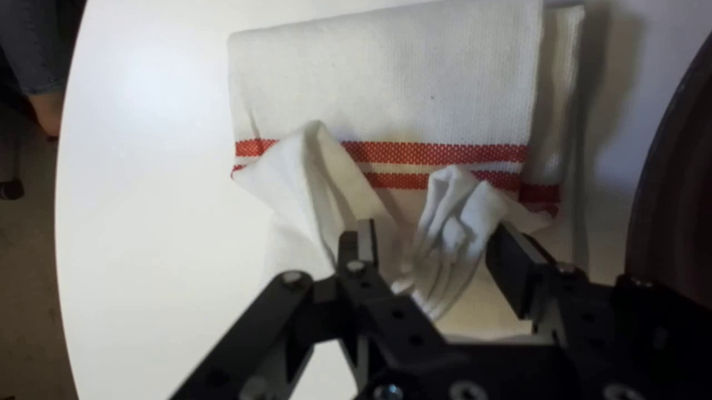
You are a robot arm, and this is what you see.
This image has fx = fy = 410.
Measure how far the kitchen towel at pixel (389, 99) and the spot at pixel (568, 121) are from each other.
approximately 8.0 cm
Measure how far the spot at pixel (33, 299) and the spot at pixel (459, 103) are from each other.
approximately 182.8 cm
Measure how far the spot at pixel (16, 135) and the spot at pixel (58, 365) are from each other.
approximately 84.0 cm
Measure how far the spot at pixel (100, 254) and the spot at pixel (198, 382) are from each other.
approximately 26.2 cm
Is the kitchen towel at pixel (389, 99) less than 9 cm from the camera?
nope
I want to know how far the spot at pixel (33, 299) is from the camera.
approximately 148.0 cm
